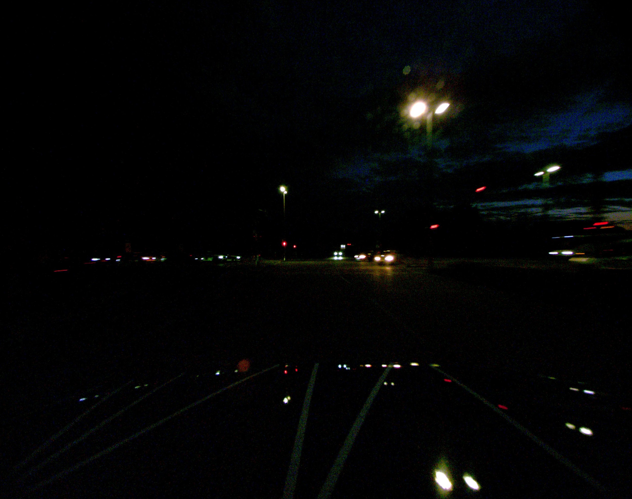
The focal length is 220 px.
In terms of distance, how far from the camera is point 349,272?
16.2 m

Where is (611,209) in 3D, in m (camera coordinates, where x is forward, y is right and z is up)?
(16.11, 21.33, 3.08)

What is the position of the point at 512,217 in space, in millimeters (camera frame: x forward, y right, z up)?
(33272, 29245, 5111)

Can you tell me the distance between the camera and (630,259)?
8503 mm

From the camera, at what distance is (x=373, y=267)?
20.3 m

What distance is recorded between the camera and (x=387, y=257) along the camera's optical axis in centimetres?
2246

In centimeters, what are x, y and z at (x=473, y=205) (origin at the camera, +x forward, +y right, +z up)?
(5224, 3689, 1087)

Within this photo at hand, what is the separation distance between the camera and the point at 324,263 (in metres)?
27.4

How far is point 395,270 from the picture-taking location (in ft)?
54.5

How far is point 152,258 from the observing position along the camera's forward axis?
27.0 meters

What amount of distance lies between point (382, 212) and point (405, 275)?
39.5 m

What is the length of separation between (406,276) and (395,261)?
975cm

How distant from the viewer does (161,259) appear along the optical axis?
1175 inches

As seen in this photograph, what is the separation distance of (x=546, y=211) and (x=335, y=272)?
101 ft

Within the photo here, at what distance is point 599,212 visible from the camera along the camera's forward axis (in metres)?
16.5
